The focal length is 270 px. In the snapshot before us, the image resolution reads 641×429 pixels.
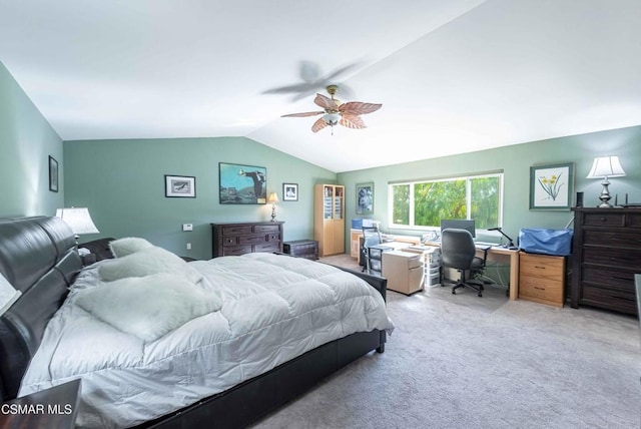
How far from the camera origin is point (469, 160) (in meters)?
4.63

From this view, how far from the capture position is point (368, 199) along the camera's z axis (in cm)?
637

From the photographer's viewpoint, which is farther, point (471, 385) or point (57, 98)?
point (57, 98)

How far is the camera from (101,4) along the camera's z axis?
52.2 inches

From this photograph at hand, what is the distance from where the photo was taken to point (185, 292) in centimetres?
149

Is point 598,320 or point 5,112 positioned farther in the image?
point 598,320

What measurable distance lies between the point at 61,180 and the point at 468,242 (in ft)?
18.5

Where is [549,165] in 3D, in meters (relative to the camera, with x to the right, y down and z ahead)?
(3.25, -0.69, 3.79)

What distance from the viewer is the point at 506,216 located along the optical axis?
4.23 metres

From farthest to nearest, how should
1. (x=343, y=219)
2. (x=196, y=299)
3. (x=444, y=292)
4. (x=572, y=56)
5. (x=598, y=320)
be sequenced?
(x=343, y=219), (x=444, y=292), (x=598, y=320), (x=572, y=56), (x=196, y=299)

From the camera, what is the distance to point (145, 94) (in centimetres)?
258

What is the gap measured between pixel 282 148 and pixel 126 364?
5.24 meters

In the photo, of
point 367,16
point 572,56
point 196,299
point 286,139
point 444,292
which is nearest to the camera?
point 196,299

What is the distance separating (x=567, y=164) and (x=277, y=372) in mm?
4463

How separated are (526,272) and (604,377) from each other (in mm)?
1806

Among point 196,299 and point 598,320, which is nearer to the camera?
point 196,299

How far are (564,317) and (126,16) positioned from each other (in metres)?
4.73

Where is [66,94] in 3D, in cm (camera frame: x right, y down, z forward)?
(-220, -104, 232)

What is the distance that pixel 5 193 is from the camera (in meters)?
1.90

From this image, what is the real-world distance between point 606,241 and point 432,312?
2.14m

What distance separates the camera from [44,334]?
3.91 ft

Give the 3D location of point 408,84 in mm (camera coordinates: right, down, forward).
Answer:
(989, -1464, 3014)

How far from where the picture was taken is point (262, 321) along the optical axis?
1.56 m
